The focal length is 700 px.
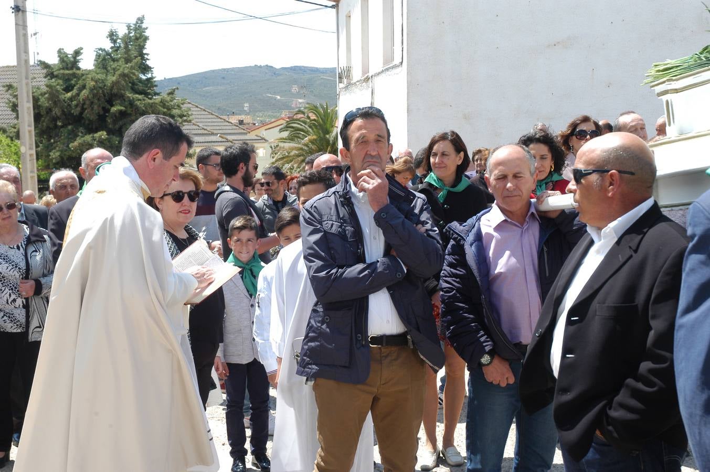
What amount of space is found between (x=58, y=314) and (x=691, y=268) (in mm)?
2667

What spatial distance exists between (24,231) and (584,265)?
457 cm

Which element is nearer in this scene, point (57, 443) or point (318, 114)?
point (57, 443)

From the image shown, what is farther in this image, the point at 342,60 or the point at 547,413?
the point at 342,60

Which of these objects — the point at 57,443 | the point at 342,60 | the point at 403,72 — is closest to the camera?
the point at 57,443

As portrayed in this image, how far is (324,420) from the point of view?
12.0ft

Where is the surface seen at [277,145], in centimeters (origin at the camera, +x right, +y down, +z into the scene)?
(-394, -459, 3547)

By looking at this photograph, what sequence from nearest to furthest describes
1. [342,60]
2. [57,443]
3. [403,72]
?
[57,443]
[403,72]
[342,60]

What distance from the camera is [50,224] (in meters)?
5.72

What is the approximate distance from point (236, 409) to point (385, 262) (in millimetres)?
2216

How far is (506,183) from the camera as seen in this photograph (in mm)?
3914

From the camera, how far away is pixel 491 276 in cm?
388

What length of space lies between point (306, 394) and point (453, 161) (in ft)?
7.70

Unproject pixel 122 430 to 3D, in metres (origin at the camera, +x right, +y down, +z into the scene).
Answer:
(-1.09, 0.92, 3.30)

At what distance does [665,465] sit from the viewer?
104 inches

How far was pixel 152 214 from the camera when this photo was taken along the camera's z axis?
3396 millimetres

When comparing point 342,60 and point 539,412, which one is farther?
point 342,60

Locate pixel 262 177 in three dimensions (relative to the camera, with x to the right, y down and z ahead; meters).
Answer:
(-1.15, -0.73, 8.70)

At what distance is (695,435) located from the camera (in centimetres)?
198

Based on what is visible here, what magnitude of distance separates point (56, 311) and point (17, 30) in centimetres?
1810

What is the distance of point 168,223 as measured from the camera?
4.77 meters

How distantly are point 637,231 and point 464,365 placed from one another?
2.78 metres

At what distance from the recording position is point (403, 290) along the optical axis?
364 cm
